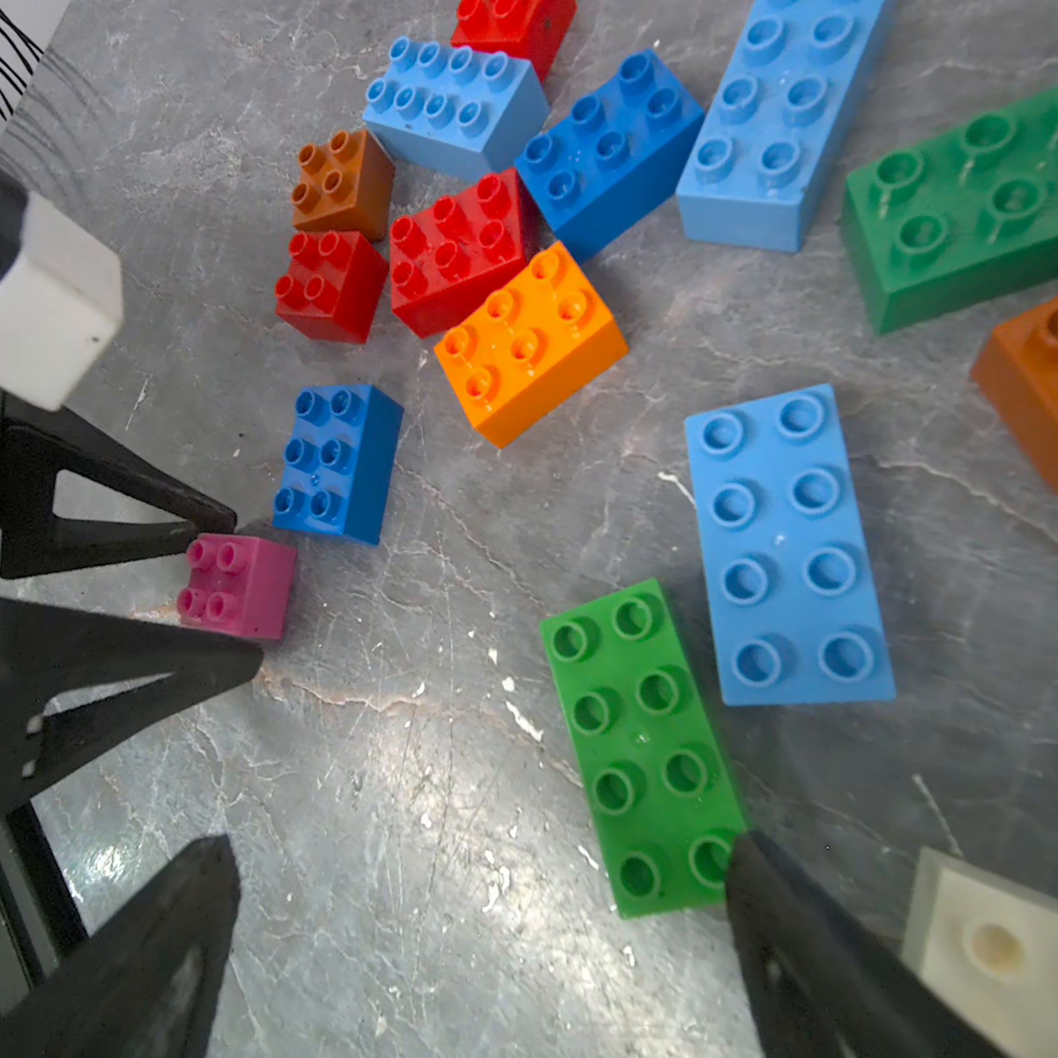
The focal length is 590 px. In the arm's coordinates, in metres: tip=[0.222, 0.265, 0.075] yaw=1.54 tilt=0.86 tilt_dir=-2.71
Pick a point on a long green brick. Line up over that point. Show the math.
Long green brick: pixel (642, 748)
Where the gripper would land: (576, 821)
Gap right in the picture ≈ 0.016 m
Gap up in the picture ≈ 0.014 m
Picture right, in the arm's axes = (cos(yaw), sin(yaw)) = (cos(1.54), sin(1.54)) = (0.031, 1.000)
Picture up, in the arm's axes = (-sin(yaw), cos(yaw)) = (-1.000, 0.031)
Move = gap right × picture right + gap up × picture up = 0.016 × (0.031, 1.000) + 0.014 × (-1.000, 0.031) = (-0.014, 0.016) m
New position = tip + move = (0.222, 0.265) + (-0.014, 0.016) = (0.208, 0.281) m
Distance to move = √((-0.014)² + 0.016²) = 0.021 m
Already lined up (within 0.02 m)? 0.021 ≥ 0.02, so no
